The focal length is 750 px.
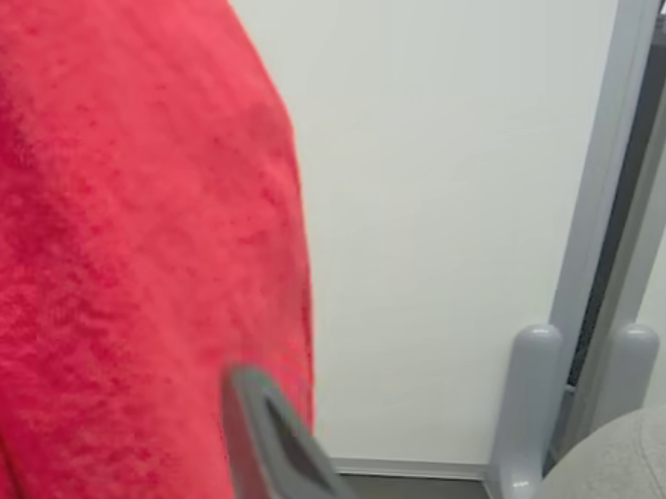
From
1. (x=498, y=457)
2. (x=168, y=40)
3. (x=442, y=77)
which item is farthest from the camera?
(x=498, y=457)

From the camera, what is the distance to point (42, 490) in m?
0.111

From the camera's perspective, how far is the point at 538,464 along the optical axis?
81.4cm

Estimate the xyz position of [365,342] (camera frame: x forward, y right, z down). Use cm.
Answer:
(75.4, 2.9, 8.9)

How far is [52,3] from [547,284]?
677 millimetres

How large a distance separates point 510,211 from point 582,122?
8.4 cm

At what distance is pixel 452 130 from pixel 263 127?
1.794 feet

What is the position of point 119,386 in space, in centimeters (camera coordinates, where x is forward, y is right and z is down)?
(11.3, -3.2, 2.1)

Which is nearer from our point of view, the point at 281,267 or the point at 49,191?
the point at 49,191

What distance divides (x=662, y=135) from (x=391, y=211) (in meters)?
0.207

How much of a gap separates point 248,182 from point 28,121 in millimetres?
47

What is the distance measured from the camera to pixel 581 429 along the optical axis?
80.8 centimetres

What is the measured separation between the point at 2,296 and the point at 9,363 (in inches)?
0.43

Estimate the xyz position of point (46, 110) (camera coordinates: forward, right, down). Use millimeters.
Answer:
(109, -42, -22)

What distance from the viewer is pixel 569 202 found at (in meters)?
0.718

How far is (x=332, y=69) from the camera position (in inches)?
25.64

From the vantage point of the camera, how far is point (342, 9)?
0.636m

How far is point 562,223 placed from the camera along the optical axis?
72.6 cm

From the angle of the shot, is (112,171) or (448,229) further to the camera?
(448,229)

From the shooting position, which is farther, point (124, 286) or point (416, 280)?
point (416, 280)

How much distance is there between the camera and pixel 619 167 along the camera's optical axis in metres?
0.712

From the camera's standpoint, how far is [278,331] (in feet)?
0.491

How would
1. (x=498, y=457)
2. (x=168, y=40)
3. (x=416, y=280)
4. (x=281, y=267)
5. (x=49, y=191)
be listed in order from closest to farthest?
(x=49, y=191) → (x=168, y=40) → (x=281, y=267) → (x=416, y=280) → (x=498, y=457)
